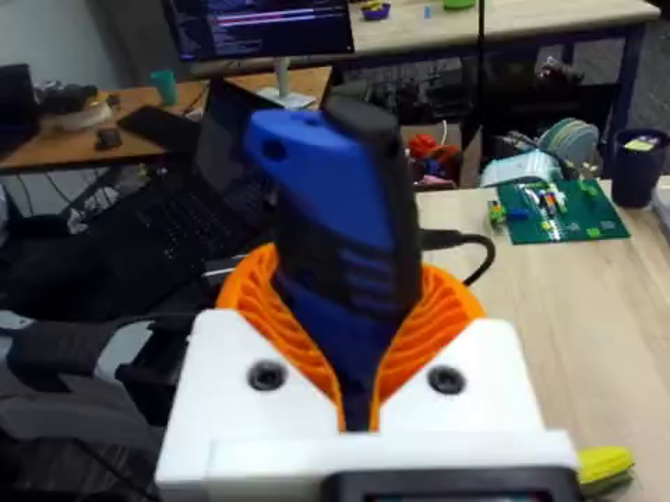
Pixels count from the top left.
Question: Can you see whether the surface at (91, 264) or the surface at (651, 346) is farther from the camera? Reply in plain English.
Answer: Ranking the surface at (91, 264) and the surface at (651, 346) by depth, the farther comes out as the surface at (91, 264).

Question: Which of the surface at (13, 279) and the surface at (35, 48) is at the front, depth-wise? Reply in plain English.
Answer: Depth-wise, of the surface at (13, 279) and the surface at (35, 48), the nearer is the surface at (13, 279).

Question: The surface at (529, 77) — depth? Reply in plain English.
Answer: The camera is separated from the surface at (529, 77) by 7.8 ft.

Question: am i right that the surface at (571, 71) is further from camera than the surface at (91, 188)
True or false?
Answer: False.

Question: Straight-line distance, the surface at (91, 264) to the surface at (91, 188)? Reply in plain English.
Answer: Between the surface at (91, 264) and the surface at (91, 188), the distance is 7.0 ft.

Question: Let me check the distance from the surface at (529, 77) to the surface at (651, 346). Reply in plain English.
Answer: The real-world distance between the surface at (529, 77) and the surface at (651, 346) is approximately 7.0 ft.

